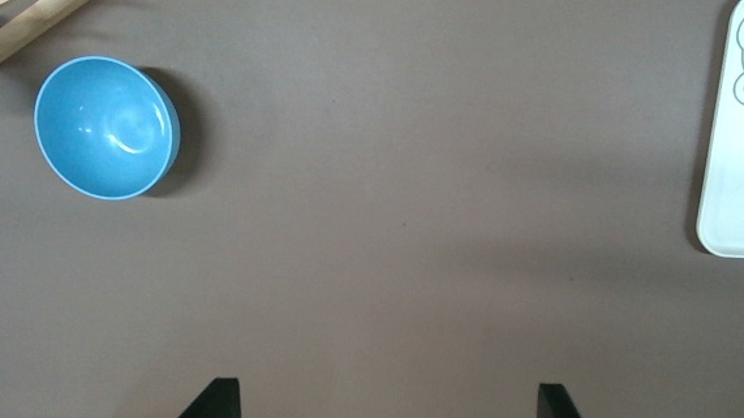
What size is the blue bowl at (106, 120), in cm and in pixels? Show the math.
Real span ≈ 13.1 cm
Edges: (58, 174), (152, 80)
Apparent span = √((152 - 58)² + (174 - 80)²) = 133 px
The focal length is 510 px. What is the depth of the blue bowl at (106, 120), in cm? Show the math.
Depth = focal length × real span / apparent span = 510 × 13.1 / 133 = 50.2 cm
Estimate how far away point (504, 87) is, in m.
0.509
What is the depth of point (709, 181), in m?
0.517
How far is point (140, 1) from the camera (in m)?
0.504
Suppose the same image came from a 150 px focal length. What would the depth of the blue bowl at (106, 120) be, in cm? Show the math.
Depth = focal length × real span / apparent span = 150 × 13.1 / 133 = 14.8 cm
